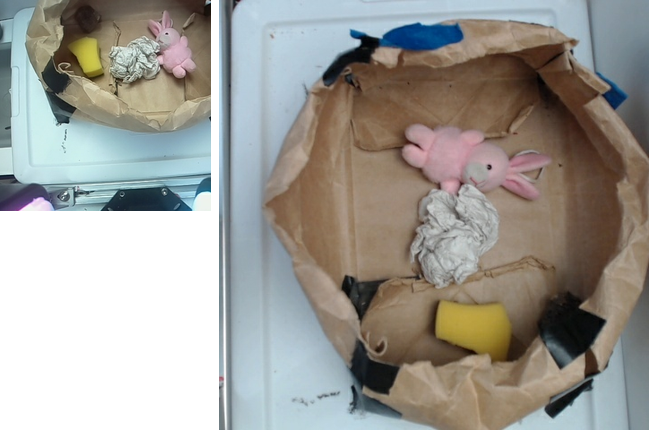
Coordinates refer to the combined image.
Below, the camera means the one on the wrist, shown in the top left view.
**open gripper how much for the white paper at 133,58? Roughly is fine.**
66 millimeters

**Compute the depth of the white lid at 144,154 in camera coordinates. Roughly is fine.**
278 millimeters

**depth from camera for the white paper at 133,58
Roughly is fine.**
250 millimeters

